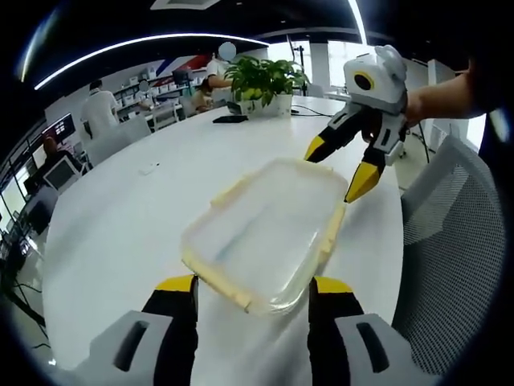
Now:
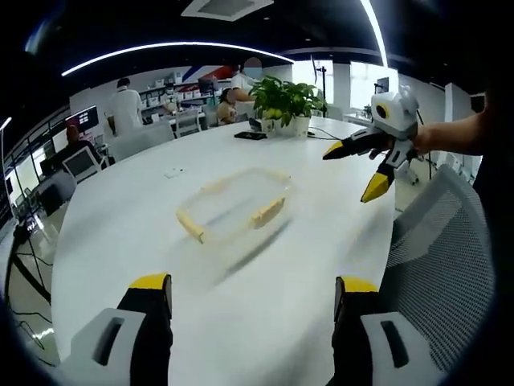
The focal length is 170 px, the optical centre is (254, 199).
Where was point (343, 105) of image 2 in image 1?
[323, 84]
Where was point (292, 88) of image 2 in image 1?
[271, 66]
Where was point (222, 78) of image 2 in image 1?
[197, 68]
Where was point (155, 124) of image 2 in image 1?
[130, 121]
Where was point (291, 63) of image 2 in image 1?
[267, 47]
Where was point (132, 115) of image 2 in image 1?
[107, 116]
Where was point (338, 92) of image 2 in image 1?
[317, 71]
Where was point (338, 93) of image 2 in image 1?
[317, 73]
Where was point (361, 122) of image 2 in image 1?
[342, 99]
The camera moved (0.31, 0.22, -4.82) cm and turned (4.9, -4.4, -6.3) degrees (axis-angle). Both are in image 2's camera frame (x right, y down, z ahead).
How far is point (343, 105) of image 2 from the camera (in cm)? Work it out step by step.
In image 1: (323, 84)
Lens distortion: too large to triangulate
Depth ≈ 419.9 cm
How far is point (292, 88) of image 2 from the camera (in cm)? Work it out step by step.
In image 1: (271, 66)
Lens distortion: too large to triangulate
Depth ≈ 67.0 cm
